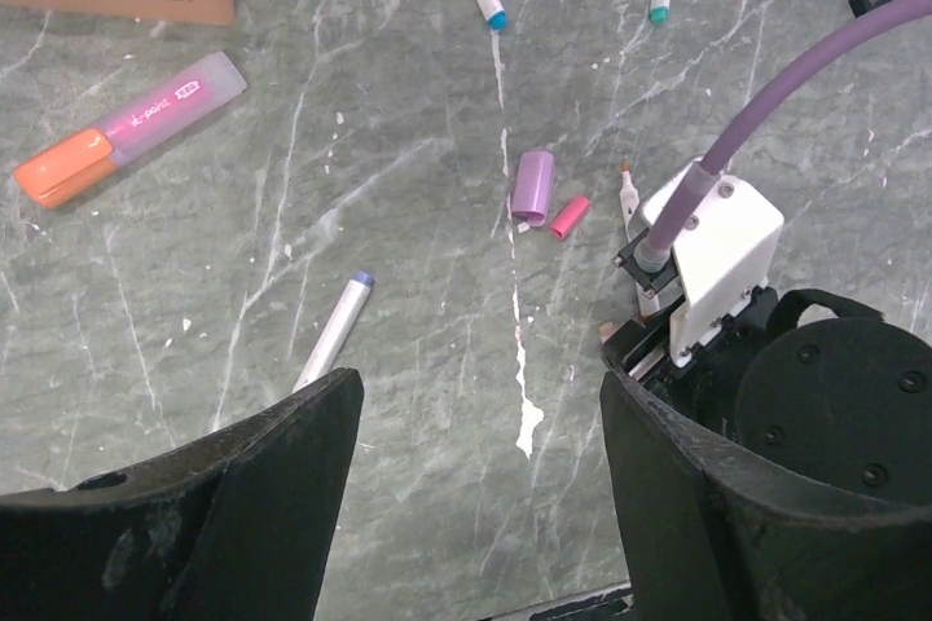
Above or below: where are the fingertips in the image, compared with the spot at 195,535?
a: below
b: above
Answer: b
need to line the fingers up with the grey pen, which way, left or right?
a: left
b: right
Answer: a
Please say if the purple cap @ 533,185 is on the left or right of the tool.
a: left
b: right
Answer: b
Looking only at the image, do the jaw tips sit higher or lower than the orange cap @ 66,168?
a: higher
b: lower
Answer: b
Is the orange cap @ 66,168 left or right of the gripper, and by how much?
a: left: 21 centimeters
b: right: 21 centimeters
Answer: a
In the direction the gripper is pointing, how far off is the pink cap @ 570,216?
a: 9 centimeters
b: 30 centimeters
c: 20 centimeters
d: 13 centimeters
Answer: c
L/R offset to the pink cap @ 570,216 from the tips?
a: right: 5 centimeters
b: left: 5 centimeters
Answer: a
